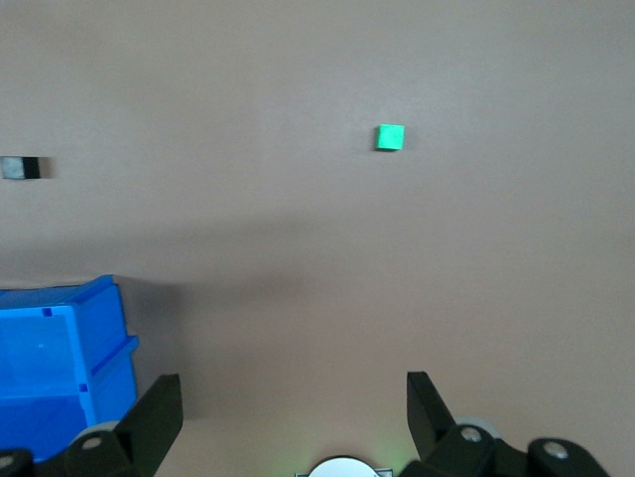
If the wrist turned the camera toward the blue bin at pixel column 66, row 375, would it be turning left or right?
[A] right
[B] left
[B] left

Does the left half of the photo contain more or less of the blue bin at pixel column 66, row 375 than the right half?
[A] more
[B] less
[A] more

